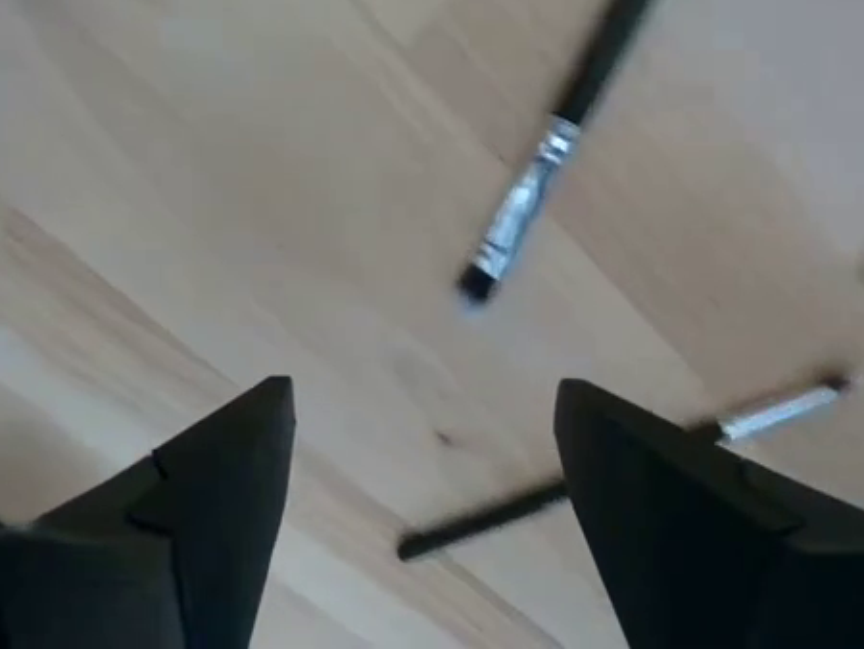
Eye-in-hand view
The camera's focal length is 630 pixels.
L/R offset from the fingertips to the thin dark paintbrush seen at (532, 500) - right: 0.038 m
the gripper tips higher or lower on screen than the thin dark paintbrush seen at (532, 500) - higher
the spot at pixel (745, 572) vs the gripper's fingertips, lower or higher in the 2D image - lower
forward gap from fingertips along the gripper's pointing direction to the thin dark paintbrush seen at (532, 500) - 0.061 m
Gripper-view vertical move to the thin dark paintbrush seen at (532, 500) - down
